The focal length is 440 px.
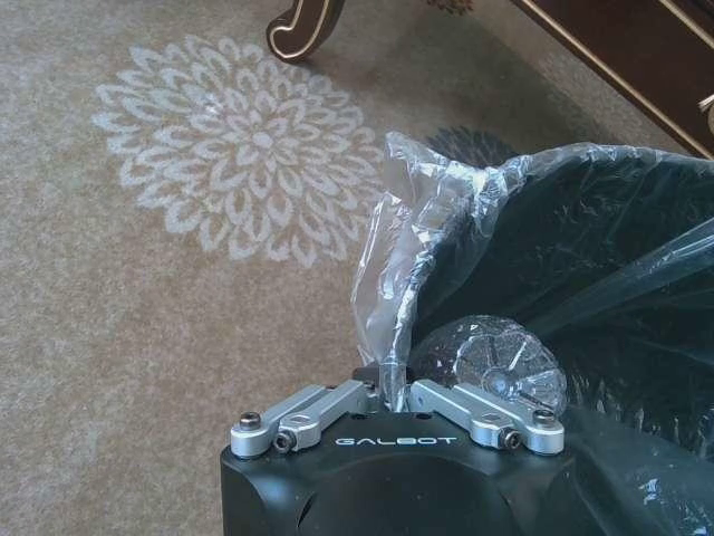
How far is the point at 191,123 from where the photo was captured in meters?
0.647

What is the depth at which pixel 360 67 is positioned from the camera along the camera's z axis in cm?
88.2

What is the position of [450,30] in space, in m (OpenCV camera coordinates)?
(0.228, -0.619, 1.110)

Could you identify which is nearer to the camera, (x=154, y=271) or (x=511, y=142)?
(x=154, y=271)

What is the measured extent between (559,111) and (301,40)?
0.774 metres

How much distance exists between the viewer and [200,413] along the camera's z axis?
0.486 meters

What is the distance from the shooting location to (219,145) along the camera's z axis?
2.135 ft

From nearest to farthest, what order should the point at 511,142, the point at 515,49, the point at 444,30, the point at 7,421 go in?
the point at 7,421
the point at 511,142
the point at 444,30
the point at 515,49

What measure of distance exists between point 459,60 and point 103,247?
2.994 ft

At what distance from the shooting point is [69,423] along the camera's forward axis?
0.431 metres

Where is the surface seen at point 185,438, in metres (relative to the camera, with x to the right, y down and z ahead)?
(-0.188, 0.176, 0.470)

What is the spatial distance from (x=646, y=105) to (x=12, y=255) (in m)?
0.821

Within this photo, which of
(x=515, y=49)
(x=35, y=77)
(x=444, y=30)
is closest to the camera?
(x=35, y=77)

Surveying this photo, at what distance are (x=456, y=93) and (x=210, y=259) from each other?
71.3cm

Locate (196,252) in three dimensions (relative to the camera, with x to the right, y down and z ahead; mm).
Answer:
(-210, -27, 565)

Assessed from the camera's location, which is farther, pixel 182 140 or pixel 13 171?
pixel 182 140

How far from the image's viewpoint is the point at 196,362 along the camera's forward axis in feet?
1.665

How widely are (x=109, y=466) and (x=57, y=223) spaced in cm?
28.0

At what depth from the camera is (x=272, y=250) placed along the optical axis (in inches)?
24.19

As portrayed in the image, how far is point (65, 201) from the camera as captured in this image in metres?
0.520

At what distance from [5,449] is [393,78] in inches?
33.92

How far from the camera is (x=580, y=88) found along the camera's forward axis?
1.312 meters
